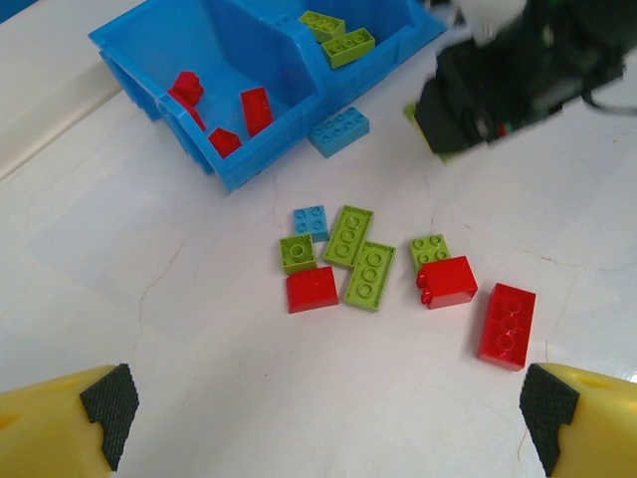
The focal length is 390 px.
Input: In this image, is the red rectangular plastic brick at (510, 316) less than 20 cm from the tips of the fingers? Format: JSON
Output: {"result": false}
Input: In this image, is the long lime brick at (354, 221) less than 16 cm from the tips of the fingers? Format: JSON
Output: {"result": false}
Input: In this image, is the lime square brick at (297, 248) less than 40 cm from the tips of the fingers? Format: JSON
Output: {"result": true}
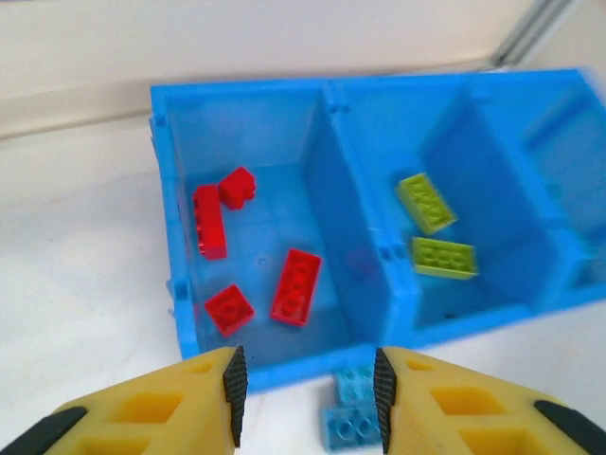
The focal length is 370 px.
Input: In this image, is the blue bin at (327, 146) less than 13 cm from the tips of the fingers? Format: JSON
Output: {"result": false}
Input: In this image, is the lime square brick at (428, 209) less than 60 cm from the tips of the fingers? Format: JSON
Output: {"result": true}
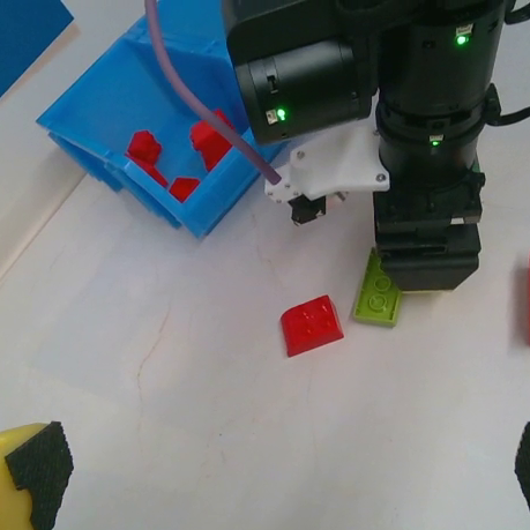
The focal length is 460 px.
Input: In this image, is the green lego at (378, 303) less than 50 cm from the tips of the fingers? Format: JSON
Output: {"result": true}
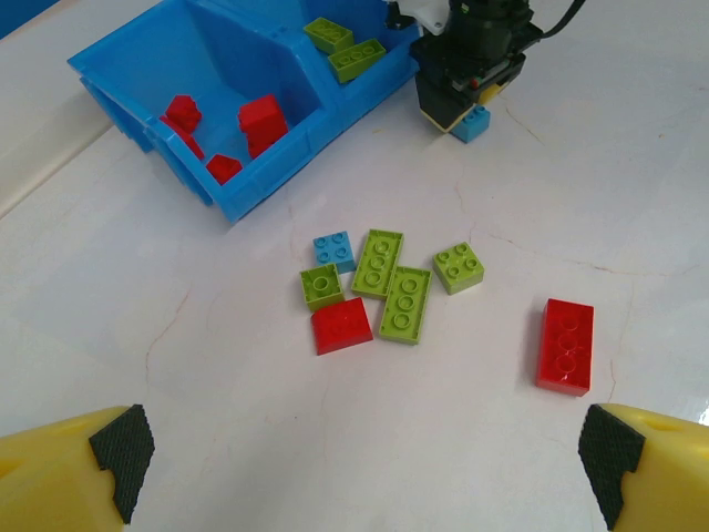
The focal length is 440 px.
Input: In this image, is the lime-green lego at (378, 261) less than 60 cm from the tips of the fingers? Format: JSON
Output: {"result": true}
